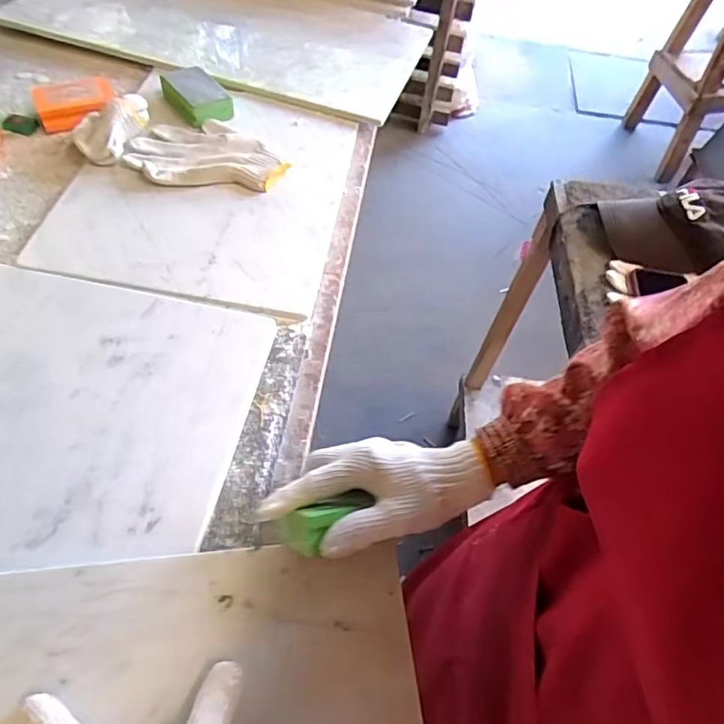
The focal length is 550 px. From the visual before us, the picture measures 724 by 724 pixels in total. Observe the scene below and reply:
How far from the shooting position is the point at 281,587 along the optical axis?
0.398 meters

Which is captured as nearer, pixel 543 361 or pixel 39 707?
pixel 39 707

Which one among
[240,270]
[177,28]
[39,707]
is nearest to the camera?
[39,707]

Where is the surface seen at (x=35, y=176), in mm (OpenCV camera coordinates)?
(-391, -222, 665)

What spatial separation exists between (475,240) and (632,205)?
1.280m

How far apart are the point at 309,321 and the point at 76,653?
340 millimetres

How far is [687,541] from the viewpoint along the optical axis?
21.1cm

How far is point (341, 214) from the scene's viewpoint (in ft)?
2.241

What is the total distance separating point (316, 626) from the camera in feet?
1.264

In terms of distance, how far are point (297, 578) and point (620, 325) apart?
29.5 cm

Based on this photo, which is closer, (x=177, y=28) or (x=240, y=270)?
(x=240, y=270)

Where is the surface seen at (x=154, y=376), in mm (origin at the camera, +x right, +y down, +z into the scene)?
(-189, 13, 503)

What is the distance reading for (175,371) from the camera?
0.510 meters

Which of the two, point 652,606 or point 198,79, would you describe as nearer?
point 652,606

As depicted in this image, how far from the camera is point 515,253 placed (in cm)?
199.9

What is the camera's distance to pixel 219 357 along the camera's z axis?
527 millimetres

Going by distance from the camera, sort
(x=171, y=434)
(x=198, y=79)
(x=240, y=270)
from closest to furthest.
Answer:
(x=171, y=434) → (x=240, y=270) → (x=198, y=79)

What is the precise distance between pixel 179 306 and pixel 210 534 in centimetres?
23.3

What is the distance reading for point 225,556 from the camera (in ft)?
1.335

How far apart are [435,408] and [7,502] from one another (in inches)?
46.63

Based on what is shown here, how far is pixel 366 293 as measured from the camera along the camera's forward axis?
5.714 ft

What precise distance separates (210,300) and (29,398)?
7.25 inches

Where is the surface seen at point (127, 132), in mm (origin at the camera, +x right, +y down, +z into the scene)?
(-287, -281, 679)
